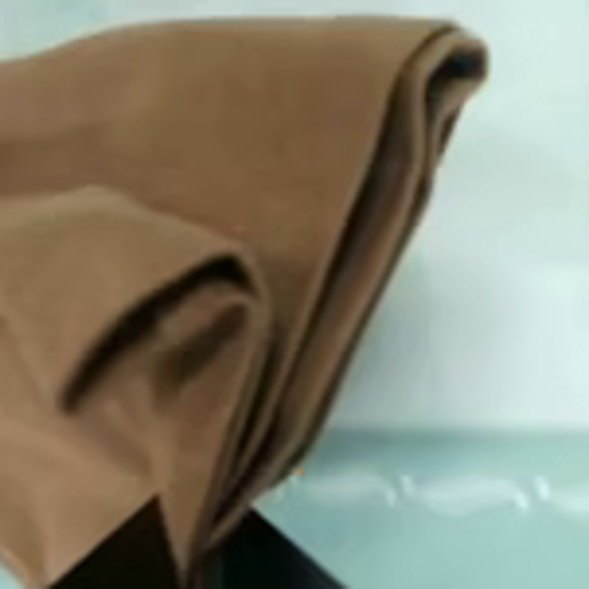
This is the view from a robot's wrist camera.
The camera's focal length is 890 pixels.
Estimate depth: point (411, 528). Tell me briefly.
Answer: The depth of point (411, 528) is 10 in.
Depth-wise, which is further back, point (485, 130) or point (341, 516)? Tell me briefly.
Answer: When point (485, 130) and point (341, 516) are compared by camera distance, the farther is point (341, 516).
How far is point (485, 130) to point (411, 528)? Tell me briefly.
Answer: The vector from point (485, 130) to point (411, 528) has a length of 4 in.
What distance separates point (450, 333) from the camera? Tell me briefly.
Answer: The z-distance from the camera to point (450, 333) is 10 in.
